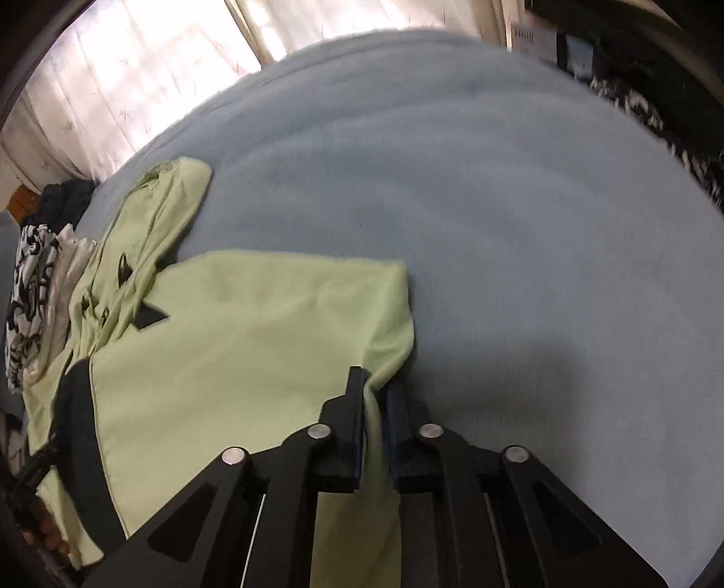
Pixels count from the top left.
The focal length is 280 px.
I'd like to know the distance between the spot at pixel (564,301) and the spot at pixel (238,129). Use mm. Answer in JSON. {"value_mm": 379}
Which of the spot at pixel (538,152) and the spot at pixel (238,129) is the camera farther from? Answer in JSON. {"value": "spot at pixel (238,129)"}
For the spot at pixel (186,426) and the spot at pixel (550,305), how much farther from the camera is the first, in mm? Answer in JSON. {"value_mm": 20}
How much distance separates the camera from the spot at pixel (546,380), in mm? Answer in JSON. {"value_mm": 90}
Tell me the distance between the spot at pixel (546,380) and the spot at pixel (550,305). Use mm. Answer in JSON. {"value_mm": 32}
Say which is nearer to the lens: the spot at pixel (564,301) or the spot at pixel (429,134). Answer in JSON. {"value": "spot at pixel (564,301)"}
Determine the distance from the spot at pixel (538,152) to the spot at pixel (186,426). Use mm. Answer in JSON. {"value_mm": 269}
